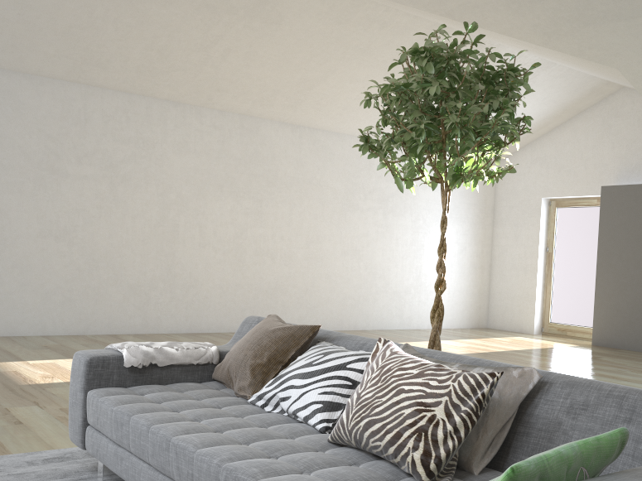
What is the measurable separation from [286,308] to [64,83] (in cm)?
383

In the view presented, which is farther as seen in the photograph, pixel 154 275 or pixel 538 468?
pixel 154 275

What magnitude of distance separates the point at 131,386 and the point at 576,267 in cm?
909

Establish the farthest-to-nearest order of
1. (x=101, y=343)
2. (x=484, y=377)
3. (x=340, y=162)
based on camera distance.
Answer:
1. (x=340, y=162)
2. (x=101, y=343)
3. (x=484, y=377)

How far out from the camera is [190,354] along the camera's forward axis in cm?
333

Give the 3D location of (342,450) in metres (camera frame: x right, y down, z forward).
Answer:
(0.07, 0.64, 2.22)

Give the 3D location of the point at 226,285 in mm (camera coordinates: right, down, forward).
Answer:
(-1186, 569, 9377)

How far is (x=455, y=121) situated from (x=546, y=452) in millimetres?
1611

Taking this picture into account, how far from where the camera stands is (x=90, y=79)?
832cm

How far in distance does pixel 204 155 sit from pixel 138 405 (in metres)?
6.69

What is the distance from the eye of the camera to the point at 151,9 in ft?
24.1

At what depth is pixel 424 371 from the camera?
2.11m

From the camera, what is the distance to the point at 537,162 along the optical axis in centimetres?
1147

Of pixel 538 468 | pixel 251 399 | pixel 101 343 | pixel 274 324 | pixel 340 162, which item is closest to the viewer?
pixel 538 468

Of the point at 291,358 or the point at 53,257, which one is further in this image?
the point at 53,257

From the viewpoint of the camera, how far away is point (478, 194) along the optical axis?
11.9m

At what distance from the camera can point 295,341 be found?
302cm

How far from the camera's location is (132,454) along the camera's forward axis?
2.65 m

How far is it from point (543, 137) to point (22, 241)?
762 cm

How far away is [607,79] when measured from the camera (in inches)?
382

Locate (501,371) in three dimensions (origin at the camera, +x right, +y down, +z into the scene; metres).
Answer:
(0.54, 0.39, 2.16)

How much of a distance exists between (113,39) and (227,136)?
204 centimetres

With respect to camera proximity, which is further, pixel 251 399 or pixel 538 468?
pixel 251 399
